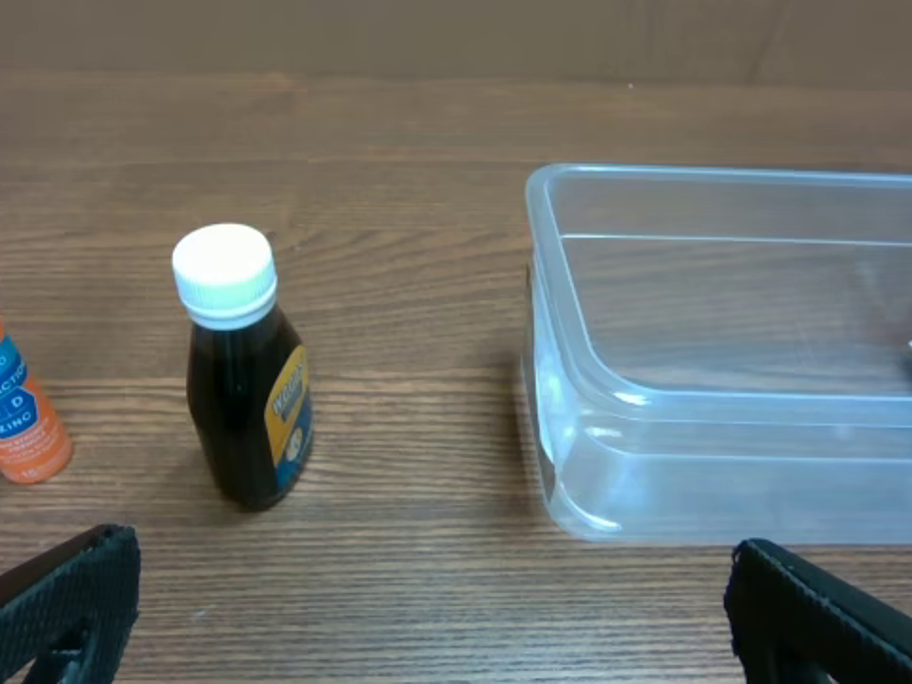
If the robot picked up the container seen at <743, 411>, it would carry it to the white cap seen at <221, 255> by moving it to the left in the frame.
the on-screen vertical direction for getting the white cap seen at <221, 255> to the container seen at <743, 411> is down
